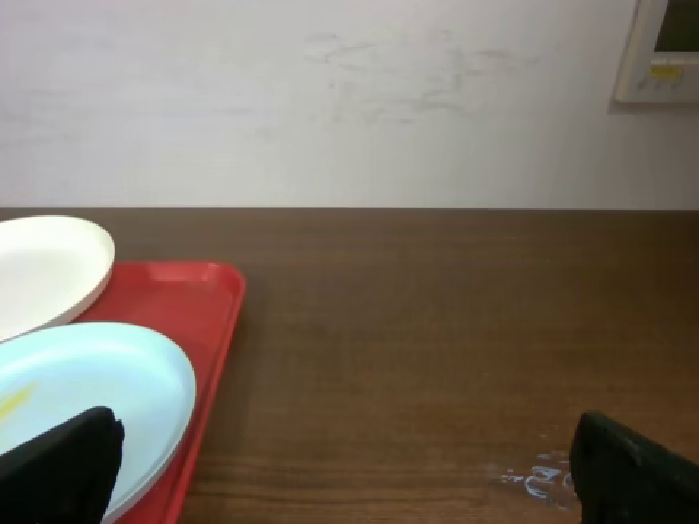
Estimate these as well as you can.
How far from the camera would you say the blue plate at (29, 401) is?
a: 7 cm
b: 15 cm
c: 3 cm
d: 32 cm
d
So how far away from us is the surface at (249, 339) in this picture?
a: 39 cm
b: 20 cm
a
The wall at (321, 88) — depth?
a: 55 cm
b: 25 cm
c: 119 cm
a
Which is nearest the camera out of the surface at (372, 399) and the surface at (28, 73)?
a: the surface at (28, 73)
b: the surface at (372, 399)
b
